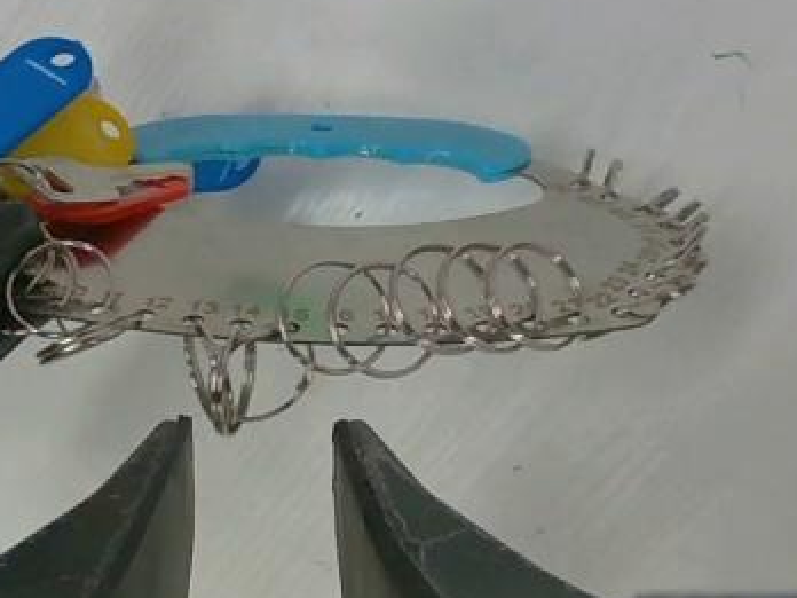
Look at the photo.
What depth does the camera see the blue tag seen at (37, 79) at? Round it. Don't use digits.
twenty-one centimetres
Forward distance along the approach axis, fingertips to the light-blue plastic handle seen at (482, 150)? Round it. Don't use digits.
twelve centimetres
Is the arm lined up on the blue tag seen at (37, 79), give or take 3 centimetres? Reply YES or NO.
NO
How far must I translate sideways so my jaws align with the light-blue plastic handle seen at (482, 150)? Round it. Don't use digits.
six centimetres right
